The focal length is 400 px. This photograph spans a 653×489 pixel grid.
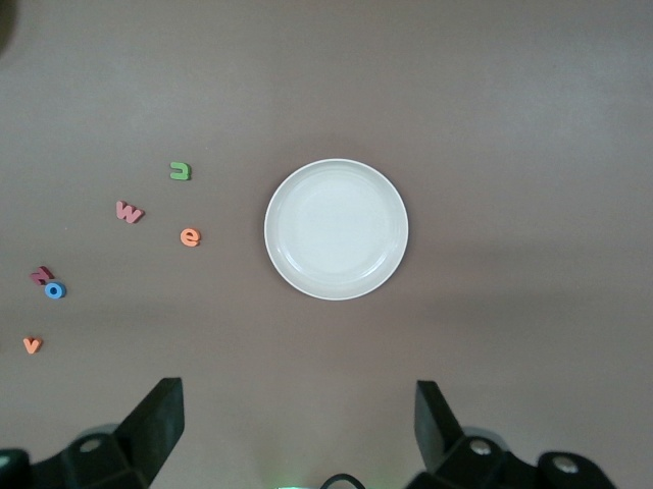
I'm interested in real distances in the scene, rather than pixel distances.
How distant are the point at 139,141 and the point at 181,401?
48.6cm

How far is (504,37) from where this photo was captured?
0.512 meters

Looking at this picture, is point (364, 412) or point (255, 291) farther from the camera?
point (364, 412)

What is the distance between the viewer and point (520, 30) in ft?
1.675

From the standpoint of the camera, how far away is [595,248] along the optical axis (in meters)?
0.573

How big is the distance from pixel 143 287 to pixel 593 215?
667 mm

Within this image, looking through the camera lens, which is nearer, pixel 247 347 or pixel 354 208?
pixel 354 208

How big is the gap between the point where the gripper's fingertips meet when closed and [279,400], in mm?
507

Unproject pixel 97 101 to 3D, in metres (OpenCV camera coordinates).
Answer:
(-0.314, -0.197, 0.531)

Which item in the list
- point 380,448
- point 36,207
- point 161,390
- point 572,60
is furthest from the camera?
point 380,448

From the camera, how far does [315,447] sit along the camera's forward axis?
0.649 metres

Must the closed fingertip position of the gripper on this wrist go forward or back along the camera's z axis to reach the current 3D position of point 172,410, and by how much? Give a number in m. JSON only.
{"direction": "back", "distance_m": 0.023}

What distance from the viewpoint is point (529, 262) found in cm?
57.8

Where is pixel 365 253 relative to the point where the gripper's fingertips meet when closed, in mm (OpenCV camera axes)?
(64, -50, 407)

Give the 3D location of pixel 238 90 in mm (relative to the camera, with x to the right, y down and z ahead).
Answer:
(-122, -210, 527)

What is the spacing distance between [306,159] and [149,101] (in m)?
0.226

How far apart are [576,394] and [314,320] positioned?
1.431 ft

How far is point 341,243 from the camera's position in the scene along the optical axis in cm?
56.9

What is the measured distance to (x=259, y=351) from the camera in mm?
611

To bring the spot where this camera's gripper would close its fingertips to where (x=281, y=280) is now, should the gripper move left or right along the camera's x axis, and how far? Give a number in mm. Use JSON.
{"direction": "left", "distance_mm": 60}

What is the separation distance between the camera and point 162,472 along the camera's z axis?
0.661 m

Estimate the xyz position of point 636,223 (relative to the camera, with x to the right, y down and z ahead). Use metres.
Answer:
(0.444, -0.033, 0.565)

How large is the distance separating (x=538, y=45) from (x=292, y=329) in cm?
52.1

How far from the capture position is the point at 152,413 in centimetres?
12.3

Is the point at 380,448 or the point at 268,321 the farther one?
the point at 380,448

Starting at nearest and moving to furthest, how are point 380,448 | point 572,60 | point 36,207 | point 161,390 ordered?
point 161,390 < point 572,60 < point 36,207 < point 380,448

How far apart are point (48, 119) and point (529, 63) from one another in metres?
0.654
